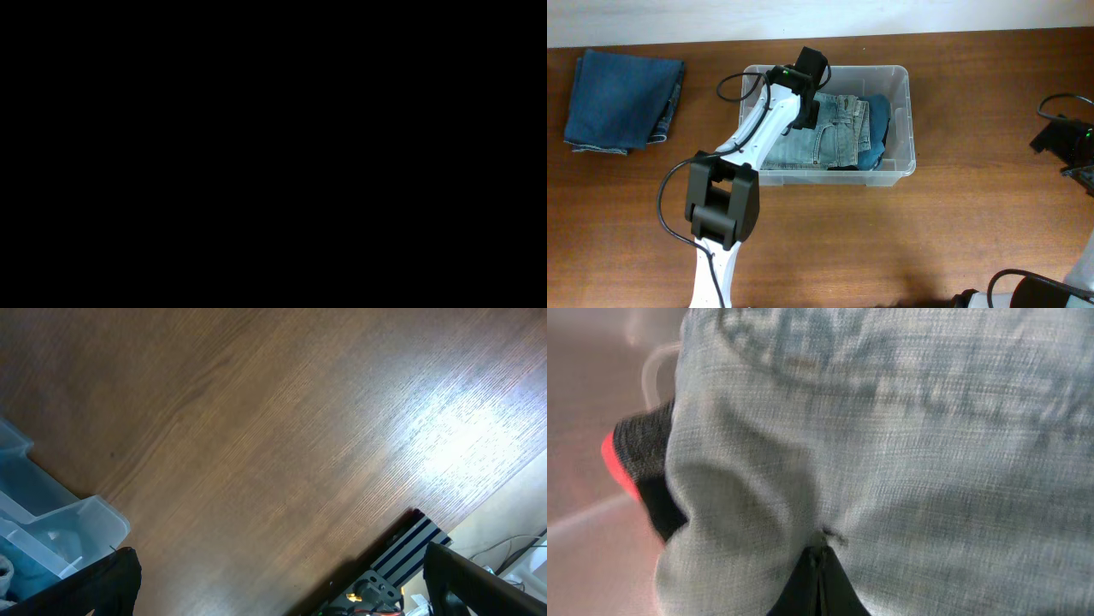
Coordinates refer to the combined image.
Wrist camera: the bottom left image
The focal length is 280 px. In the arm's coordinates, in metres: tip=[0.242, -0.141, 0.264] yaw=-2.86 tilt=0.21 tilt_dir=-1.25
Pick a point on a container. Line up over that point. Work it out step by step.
Container: at (81, 523)
Going straight down, the gripper lands at: (274, 443)
Offset right in the image ≈ -0.252 m
Offset up in the image ≈ -0.102 m
Image right, in the arm's axes = (cos(yaw), sin(yaw)) = (cos(-2.86), sin(-2.86)) = (-0.961, -0.278)
Image up, in the arm's axes = (-sin(yaw), cos(yaw)) = (0.278, -0.961)
Move = offset right × image right + offset up × image up = -0.252 × (-0.961, -0.278) + (-0.102) × (0.278, -0.961) = (0.214, 0.168) m
Goal = tip + move = (0.242, -0.141) + (0.214, 0.168) = (0.456, 0.027) m
Distance to move = √(0.214² + 0.168²) = 0.272 m
Lined up to begin with (within 0.02 m)? 0.272 ≥ 0.02, so no
